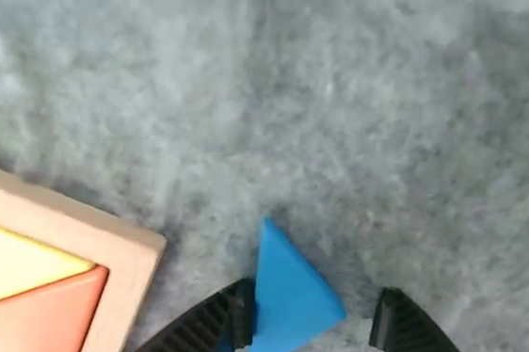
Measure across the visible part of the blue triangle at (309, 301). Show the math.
Real size ≈ 2.3 cm
Endpoints: (255, 296), (343, 305)
Size in pixels = √((343 − 255)² + (305 − 296)²) = 88 px
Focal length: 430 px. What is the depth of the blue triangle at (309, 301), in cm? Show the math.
Distance = focal length × real size / size in pixels = 430 × 2.3 / 88 = 11.2 cm
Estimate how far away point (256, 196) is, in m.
0.11
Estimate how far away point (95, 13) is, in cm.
9.0
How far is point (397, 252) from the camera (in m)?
0.11
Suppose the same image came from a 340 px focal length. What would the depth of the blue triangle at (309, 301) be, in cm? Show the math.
Distance = focal length × real size / size in pixels = 340 × 2.3 / 88 = 8.9 cm
